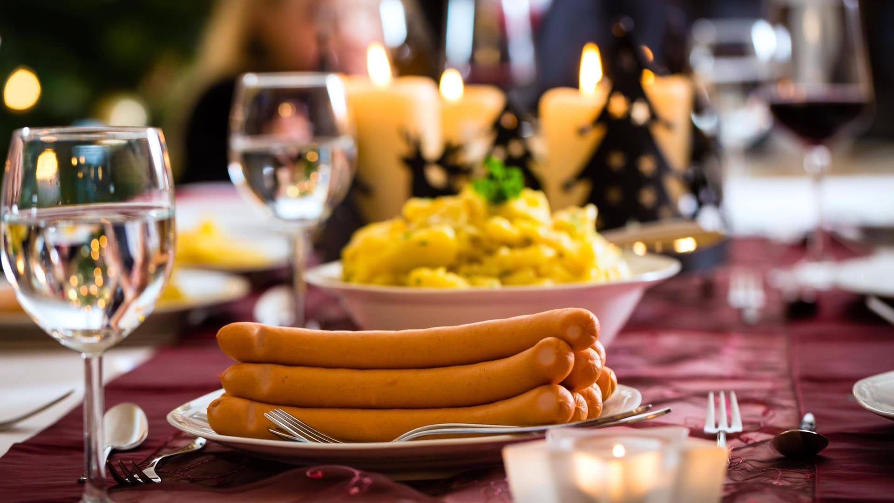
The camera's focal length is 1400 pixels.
<question>Ranking the frankfurter sausage at 408,343 and the wine glass at 291,155 by distance from the camera, which comes out farther?</question>
<answer>wine glass</answer>
<question>Ranking the white plate at 375,452 and the white serving bowl by distance from the camera, which comes out farther?</question>
<answer>white serving bowl</answer>
<question>What's the distance between the frankfurter sausage at 408,343 and the wine glass at 291,155 (cm)?</question>
<answer>38.2</answer>
<question>If you measured the frankfurter sausage at 408,343 with a tape, what would you get along its longest side (cm)?</question>
<answer>19.1</answer>
<question>How far do you reckon the white serving bowl at 491,299 is from the white plate at 375,452 (cm)?</question>
<answer>23.0</answer>
